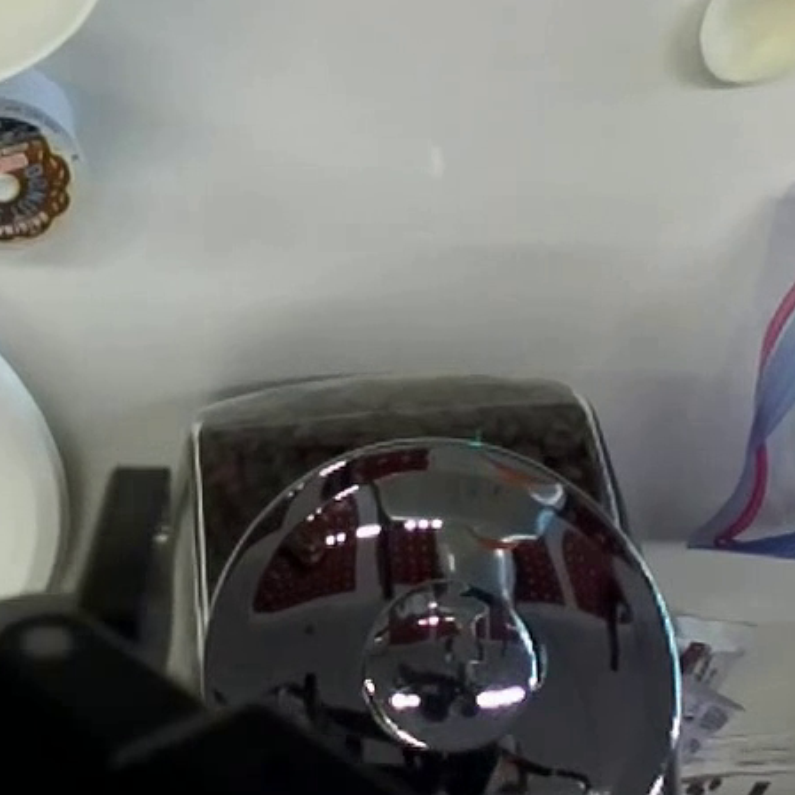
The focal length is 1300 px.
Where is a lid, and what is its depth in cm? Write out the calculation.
Pixel: (439, 607)
Endpoints: (252, 527), (677, 717)
Size in pixels = √((677 − 252)² + (717 − 527)²) = 466 px
Physical size ≈ 13.9 cm
Depth = focal length × physical size ÷ size in pixels = 1300 × 13.9 ÷ 466 = 38.8 cm
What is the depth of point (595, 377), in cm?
48.6
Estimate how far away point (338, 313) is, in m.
0.463
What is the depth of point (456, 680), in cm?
35.2
